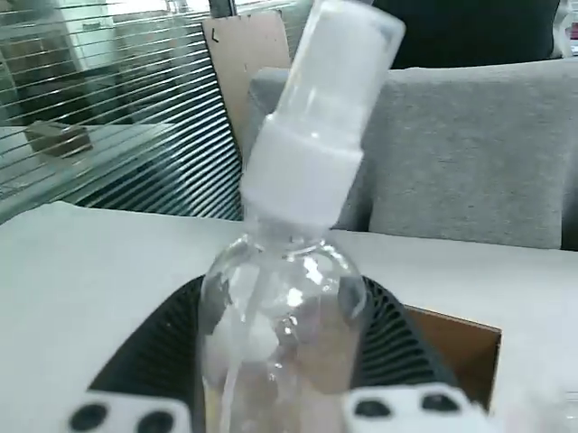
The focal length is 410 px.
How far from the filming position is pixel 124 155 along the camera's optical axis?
3.203 feet

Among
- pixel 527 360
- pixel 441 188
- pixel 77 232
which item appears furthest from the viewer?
pixel 77 232

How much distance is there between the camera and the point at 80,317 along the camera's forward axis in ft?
1.58

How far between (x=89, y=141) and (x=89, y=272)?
1.513ft

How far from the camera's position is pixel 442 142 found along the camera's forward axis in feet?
1.48

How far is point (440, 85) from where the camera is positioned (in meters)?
0.42

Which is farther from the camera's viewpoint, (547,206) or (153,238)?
(153,238)

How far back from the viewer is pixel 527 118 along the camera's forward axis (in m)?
0.41

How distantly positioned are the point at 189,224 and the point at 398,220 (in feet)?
1.09

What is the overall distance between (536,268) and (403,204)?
16.1cm

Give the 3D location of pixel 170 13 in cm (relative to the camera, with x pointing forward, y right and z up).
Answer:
(108.5, -33.4, 53.9)

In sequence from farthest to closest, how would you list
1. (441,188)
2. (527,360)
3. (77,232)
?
(77,232)
(441,188)
(527,360)

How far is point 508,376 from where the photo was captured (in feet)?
1.09

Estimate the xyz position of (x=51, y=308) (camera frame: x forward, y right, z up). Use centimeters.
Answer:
(50.0, -30.0, -11.3)

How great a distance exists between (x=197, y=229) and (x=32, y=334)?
0.25m

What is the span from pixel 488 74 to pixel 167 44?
0.91 metres

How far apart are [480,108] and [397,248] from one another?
7.51 inches

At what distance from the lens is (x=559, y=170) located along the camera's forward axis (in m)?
0.43

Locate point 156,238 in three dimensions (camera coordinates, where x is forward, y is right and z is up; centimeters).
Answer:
(62.7, -21.5, -3.3)

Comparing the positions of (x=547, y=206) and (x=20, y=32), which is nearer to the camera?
(x=547, y=206)

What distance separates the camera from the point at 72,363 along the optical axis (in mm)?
420

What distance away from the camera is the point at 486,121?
0.42 m

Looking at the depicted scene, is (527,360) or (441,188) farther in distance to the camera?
(441,188)
